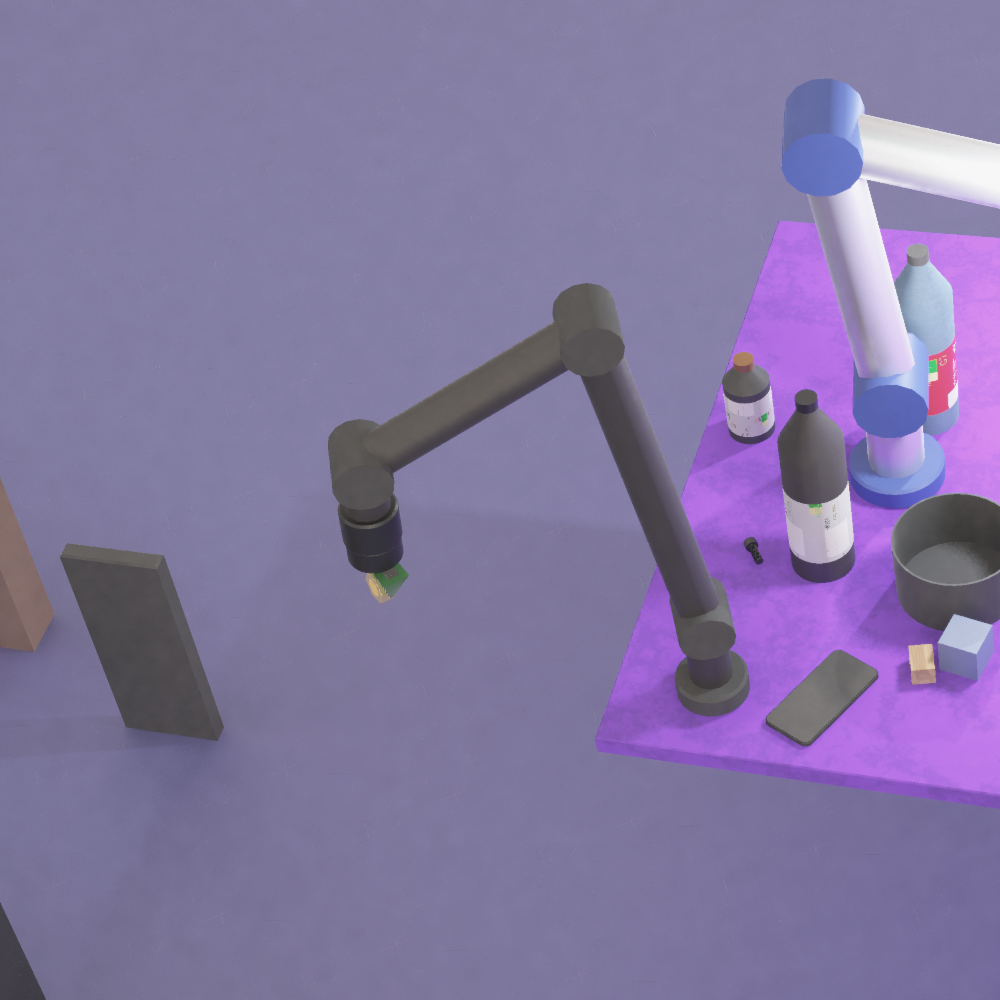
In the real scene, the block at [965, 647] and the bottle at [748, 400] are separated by 54 cm, point to point.
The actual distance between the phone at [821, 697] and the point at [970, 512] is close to 34 cm.
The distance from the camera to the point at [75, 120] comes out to 641 cm.
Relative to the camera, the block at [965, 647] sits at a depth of 365 cm.
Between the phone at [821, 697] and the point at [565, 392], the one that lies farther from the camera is the point at [565, 392].
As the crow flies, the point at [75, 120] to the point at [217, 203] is 51 cm.
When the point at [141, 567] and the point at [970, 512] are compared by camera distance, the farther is the point at [141, 567].
